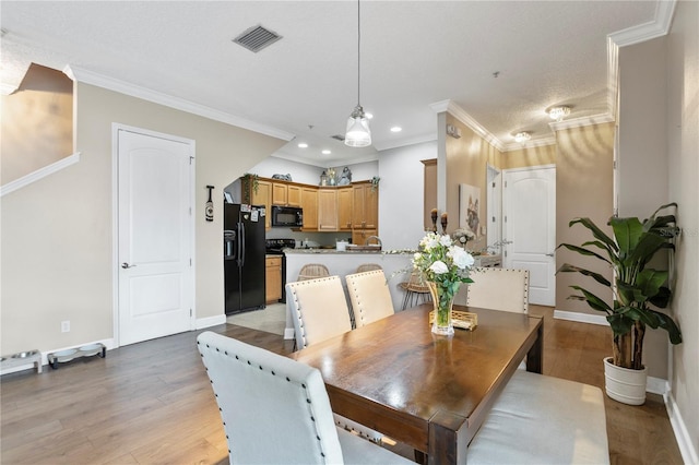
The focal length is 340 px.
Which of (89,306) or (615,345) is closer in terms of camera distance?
(615,345)

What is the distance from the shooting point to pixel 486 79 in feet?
11.7

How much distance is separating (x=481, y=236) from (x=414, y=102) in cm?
254

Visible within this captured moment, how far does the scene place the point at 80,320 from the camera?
344 cm

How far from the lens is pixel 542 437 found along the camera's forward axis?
1.28 meters

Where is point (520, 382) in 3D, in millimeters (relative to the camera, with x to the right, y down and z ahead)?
(867, 761, 1726)

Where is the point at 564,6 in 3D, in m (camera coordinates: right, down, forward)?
(1.53, -1.62, 2.43)

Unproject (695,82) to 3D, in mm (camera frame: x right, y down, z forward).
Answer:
(1886, -819, 1856)

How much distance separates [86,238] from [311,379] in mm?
3802

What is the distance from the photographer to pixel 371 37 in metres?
2.81

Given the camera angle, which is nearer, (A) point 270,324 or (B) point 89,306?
(B) point 89,306

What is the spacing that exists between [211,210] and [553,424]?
14.1 feet

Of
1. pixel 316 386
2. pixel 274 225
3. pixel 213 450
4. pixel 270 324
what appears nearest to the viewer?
pixel 316 386

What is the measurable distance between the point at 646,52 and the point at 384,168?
3.97m

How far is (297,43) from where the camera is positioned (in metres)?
2.91

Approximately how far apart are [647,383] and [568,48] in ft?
9.26

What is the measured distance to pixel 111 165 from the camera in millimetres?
3668

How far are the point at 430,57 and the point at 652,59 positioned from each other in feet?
5.69

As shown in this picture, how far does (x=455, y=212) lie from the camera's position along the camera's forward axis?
178 inches

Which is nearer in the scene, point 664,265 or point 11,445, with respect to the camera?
point 11,445

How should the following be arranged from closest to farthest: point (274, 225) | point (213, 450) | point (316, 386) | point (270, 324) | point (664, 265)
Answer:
point (316, 386), point (213, 450), point (664, 265), point (270, 324), point (274, 225)

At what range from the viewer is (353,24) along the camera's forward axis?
264 centimetres

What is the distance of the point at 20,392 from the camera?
105 inches
